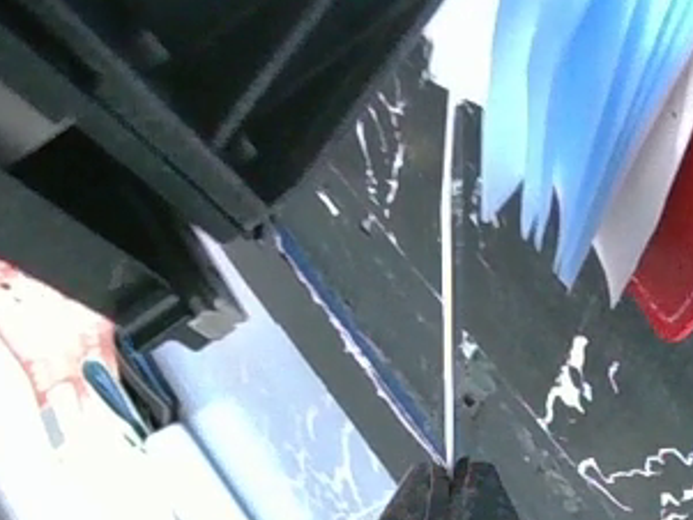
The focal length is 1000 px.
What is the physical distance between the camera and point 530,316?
9.90 inches

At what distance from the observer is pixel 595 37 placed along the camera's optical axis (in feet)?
0.496

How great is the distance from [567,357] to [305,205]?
14.7 cm

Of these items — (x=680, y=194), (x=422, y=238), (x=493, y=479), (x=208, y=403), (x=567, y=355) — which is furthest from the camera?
(x=208, y=403)

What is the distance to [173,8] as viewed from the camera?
5.69 inches

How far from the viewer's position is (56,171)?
0.153 meters

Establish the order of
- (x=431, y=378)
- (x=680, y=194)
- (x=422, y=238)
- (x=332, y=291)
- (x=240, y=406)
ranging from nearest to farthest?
1. (x=680, y=194)
2. (x=422, y=238)
3. (x=431, y=378)
4. (x=332, y=291)
5. (x=240, y=406)

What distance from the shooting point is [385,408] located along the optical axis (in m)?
0.366

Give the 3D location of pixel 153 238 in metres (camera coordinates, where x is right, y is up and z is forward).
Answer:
(-0.029, 0.003, 0.159)

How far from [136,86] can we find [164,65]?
0.016 metres

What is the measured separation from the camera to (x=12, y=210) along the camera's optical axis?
130 mm

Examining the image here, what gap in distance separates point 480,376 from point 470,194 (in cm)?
6.3

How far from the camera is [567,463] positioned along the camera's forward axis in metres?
0.264

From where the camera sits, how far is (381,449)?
15.30 inches

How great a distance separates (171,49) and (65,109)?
0.028 m

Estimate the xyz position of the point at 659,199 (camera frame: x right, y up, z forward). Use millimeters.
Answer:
(57, 11, 178)

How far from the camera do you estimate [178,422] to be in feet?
2.476

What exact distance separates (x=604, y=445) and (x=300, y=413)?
0.245 m

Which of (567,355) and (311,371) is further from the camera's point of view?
(311,371)

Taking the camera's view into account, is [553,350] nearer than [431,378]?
Yes

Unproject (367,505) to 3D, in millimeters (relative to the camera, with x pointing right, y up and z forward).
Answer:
(10, -109, 440)

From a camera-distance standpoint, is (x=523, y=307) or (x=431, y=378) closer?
(x=523, y=307)
